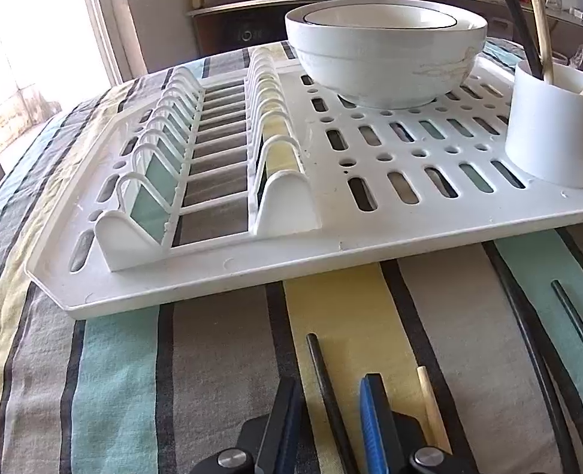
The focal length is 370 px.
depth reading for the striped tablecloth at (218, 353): 14.0 centimetres
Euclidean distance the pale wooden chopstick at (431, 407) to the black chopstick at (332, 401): 3.5 centimetres
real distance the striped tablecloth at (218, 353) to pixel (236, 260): 4.2 centimetres
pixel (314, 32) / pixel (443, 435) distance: 23.4 centimetres
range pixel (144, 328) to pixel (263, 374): 6.3 centimetres
